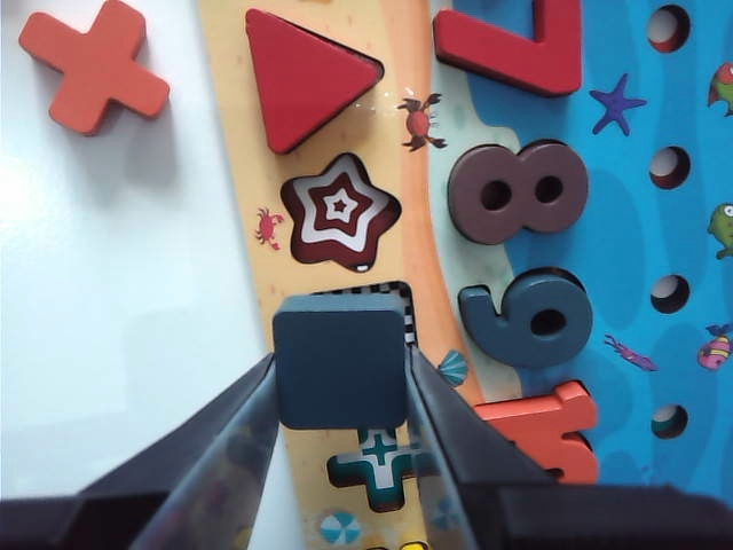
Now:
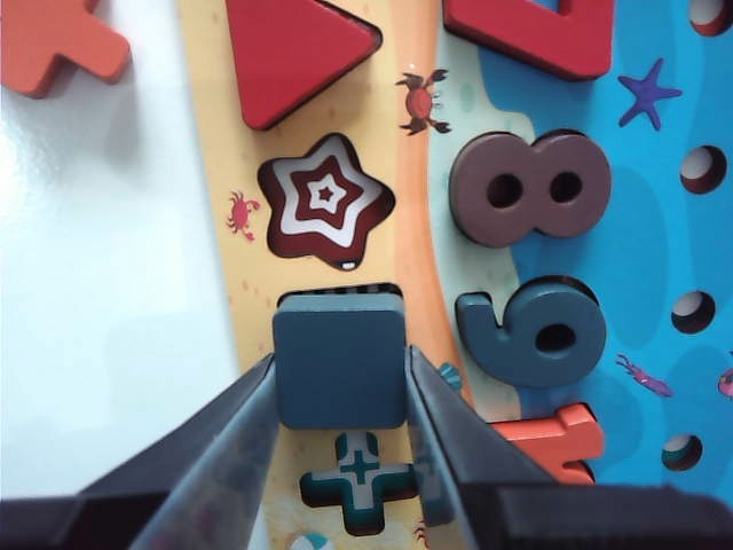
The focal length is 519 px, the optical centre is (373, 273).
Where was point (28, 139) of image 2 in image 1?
[82, 171]
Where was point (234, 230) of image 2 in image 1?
[261, 242]
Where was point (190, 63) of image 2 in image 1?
[219, 99]
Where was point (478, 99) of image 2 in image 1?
[468, 117]
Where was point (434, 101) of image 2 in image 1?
[431, 121]
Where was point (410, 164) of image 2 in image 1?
[413, 176]
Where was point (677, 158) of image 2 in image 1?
[646, 159]
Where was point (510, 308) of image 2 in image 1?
[506, 298]
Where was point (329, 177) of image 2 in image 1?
[342, 191]
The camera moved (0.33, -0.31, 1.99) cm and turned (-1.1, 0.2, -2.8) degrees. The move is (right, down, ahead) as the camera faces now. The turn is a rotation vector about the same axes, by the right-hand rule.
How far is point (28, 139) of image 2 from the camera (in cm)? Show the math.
In image 1: (82, 171)
Lens distortion: small
Corrected for the turn = (82, 171) rotated by (1.1, -0.2, 2.8) degrees = (84, 146)
Shift in x = 84 - 28 = 56 px
Pixels from centre = 84 - 373 = -289 px
Depth = (focal length * move right - pixels from centre * move ahead) / shift = (519 * 0.33 - (-289) * 1.99) / 56 = (171.27 - (-575.11)) / 56 = 746.38 / 56 = 13.3 cm
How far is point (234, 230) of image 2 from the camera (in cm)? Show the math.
In image 1: (261, 242)
Lens distortion: small
Corrected for the turn = (261, 242) rotated by (1.1, -0.2, 2.8) degrees = (261, 226)
Shift in x = 261 - 234 = 27 px
Pixels from centre = 261 - 373 = -112 px
Depth = (focal length * move right - pixels from centre * move ahead) / shift = (519 * 0.33 - (-112) * 1.99) / 27 = (171.27 - (-222.88)) / 27 = 394.15 / 27 = 14.6 cm
